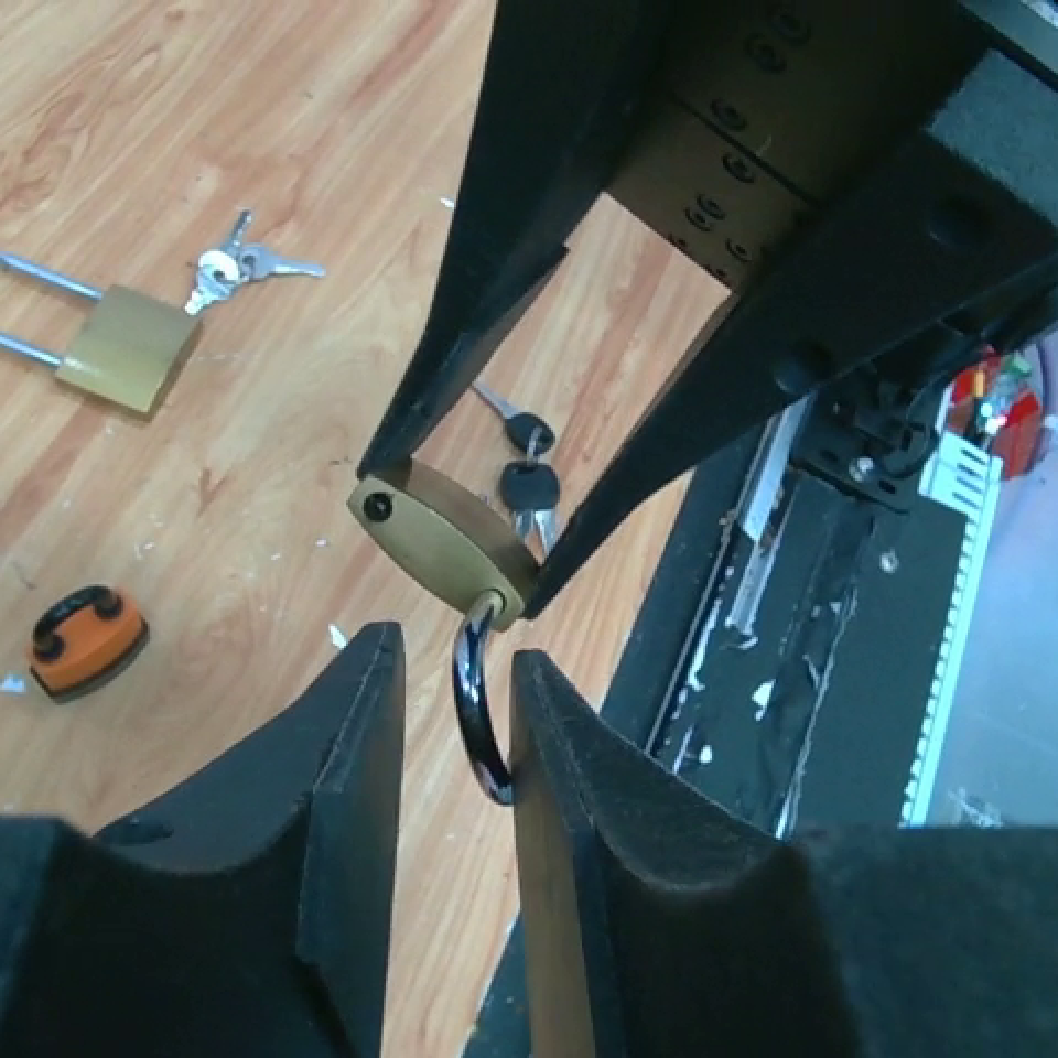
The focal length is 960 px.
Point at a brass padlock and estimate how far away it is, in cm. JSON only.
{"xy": [439, 530], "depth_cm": 16.7}
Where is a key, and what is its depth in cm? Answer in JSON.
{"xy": [530, 435], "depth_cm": 46.9}
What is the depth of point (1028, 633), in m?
0.496
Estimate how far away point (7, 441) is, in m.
0.418
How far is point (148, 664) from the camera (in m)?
0.395
